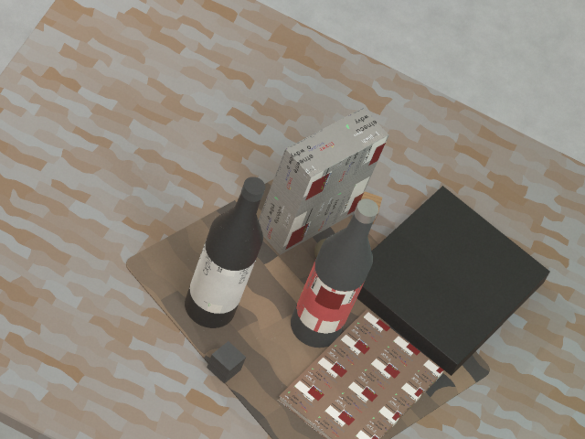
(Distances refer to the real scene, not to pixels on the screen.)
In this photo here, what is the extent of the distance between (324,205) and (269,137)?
0.213 m

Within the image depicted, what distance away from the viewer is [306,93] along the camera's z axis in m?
3.519

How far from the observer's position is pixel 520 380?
328.9cm

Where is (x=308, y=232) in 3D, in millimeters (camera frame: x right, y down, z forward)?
(24, 20, 3326)

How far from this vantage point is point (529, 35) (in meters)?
4.730

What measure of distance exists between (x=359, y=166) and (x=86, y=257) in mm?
424

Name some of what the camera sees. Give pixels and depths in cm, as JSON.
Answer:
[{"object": "box", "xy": [321, 180], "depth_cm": 319.8}]

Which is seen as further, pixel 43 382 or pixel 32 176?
pixel 32 176

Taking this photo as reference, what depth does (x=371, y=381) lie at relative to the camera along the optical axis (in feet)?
10.524

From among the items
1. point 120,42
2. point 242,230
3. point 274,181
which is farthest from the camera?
point 120,42

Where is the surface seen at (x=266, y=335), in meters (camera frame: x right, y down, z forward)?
(-0.038, 0.169, 3.227)

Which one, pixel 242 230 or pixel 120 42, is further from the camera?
pixel 120 42

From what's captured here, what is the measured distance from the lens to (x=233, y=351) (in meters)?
3.153

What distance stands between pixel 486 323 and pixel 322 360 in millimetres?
265

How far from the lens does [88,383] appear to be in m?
3.111

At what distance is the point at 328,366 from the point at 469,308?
24.5cm

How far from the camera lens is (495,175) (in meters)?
3.512

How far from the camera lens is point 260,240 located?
3.081 meters
